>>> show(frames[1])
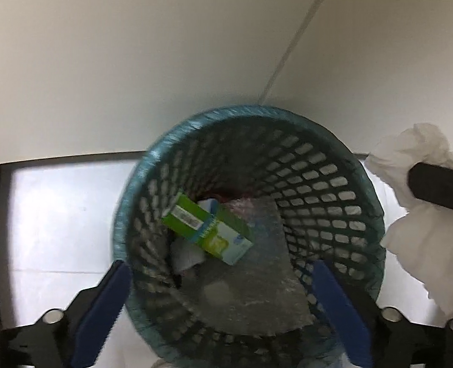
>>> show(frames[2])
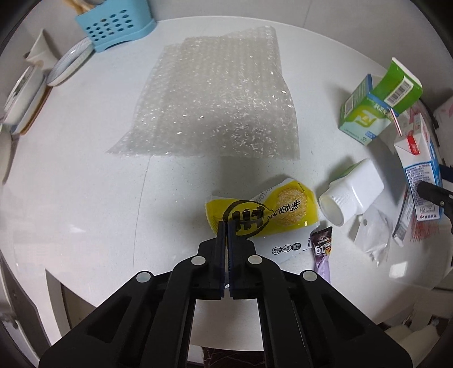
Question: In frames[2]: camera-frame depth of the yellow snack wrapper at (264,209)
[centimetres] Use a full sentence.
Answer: From the lens, the yellow snack wrapper at (264,209) is about 13.2 cm away.

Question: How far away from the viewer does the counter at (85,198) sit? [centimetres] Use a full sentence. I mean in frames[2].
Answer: Relative to the camera, the counter at (85,198) sits at a depth of 16.6 cm.

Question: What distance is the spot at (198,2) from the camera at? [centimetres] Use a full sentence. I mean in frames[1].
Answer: The depth at the spot at (198,2) is 14.1 cm.

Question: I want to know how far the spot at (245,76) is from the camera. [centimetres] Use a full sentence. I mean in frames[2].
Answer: In camera coordinates, the spot at (245,76) has a depth of 19.2 cm.

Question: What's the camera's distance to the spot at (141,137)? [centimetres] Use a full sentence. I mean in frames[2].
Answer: The spot at (141,137) lies at roughly 17.8 cm from the camera.

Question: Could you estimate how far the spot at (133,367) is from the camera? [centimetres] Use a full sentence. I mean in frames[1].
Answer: In camera coordinates, the spot at (133,367) has a depth of 37.2 cm.

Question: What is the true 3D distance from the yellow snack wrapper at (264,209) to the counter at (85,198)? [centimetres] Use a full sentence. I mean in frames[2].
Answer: Measured in 3D, the distance from the yellow snack wrapper at (264,209) to the counter at (85,198) is 20.7 cm.

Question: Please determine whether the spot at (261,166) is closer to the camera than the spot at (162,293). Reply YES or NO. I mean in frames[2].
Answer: NO

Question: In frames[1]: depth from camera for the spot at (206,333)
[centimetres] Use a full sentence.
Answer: The distance from the camera to the spot at (206,333) comes out to 29.1 cm.

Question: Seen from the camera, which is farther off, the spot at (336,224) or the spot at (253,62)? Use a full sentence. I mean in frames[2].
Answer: Between the spot at (336,224) and the spot at (253,62), the more distant from the lens is the spot at (253,62).

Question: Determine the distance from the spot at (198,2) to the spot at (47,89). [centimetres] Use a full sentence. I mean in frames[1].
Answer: The segment joining the spot at (198,2) and the spot at (47,89) has a length of 16.2 cm.

